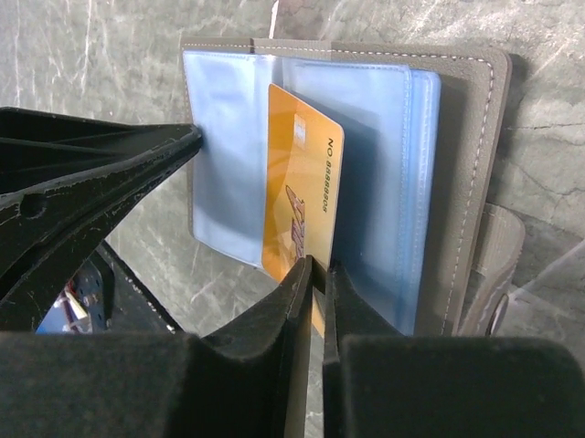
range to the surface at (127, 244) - 32.0 centimeters
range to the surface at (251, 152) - 17.1 centimeters
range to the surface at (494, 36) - 9.8 centimeters
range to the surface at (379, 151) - 12.2 centimeters
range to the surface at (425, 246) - 12.6 centimeters
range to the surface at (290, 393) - 7.0 centimeters
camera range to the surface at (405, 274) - 12.5 centimeters
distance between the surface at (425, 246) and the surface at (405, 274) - 1.1 centimeters
